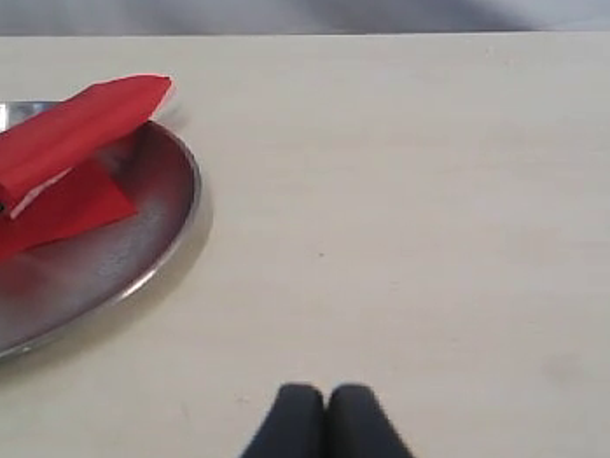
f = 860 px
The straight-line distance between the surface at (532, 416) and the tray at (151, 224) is 23.2 cm.
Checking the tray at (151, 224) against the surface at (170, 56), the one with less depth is the tray at (151, 224).
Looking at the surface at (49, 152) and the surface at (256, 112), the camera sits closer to the surface at (49, 152).
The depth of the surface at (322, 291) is 42.8 cm.
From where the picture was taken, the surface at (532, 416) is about 35.3 cm away.
